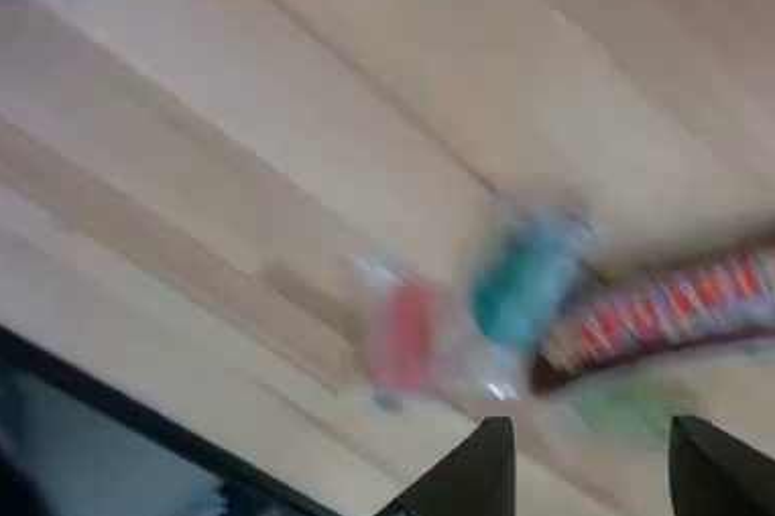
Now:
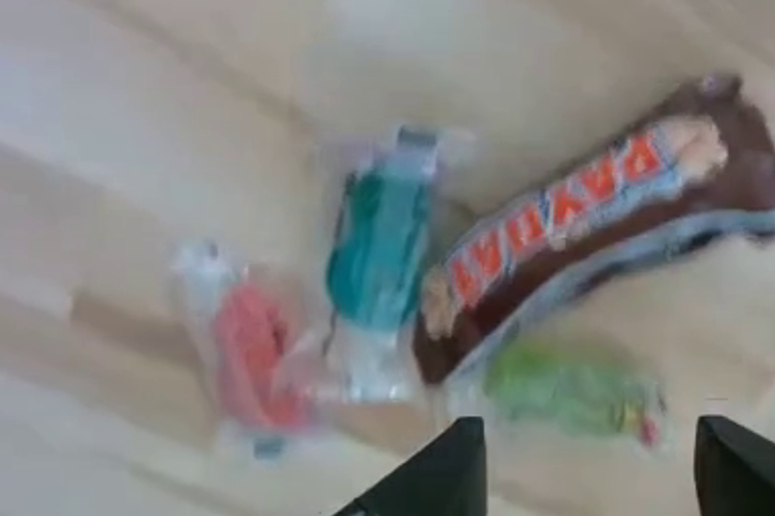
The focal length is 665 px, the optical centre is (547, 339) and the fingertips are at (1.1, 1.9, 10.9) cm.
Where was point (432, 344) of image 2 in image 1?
[550, 371]
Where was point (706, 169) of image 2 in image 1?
out of view
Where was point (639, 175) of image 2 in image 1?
[743, 295]
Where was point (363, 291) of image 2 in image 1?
[499, 316]
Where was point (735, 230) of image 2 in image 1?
out of view
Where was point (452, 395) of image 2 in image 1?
[549, 404]
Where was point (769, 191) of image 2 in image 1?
out of view
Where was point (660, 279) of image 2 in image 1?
[739, 365]
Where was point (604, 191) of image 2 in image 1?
[711, 299]
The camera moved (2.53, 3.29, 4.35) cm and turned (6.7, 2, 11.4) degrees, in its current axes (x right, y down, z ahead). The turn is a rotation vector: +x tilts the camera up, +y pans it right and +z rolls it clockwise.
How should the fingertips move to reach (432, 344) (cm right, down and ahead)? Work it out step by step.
Match in image 1: (550, 371)
Lens distortion: small
With the camera's turn undone = (550, 371) rotated by (-6.7, -2, -11.4) degrees = (541, 450)
Disparity in x = 541 - 432 = 109 px
Pixels from centre = 541 - 547 = -6 px
Depth = (focal length * move right - pixels from centre * move ahead) / disparity = (665 * 2.53 - (-6) * 4.35) / 109 = (1682.45 - (-26.1)) / 109 = 1708.55 / 109 = 15.7 cm
Right of the camera = (x - centre x) * depth / focal length = (432 - 547) * 15.7 / 665 = -2.7 cm
Down from the camera = (y - centre y) * depth / focal length = (344 - 339) * 15.7 / 665 = 0.1 cm
Offset = (right, down, depth) - fingertips = (-2.7, 0.1, 15.7) - (1.1, 1.9, 10.9) = (-3.8, -1.8, 4.8) cm
Would closing now pinch that exact spot? no
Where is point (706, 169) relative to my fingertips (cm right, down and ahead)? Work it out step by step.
Match in image 1: out of view, so can't triangulate
Estimated depth ~ 13.0 cm
Right of the camera = (x - centre x) * depth / focal length = (706 - 547) * 13.0 / 665 = 3.1 cm
Down from the camera = (y - centre y) * depth / focal length = (169 - 339) * 13.0 / 665 = -3.3 cm
Offset = (right, down, depth) - fingertips = (3.1, -3.3, 13.0) - (1.1, 1.9, 10.9) = (2.0, -5.2, 2.1) cm
Would closing now pinch that exact spot? no
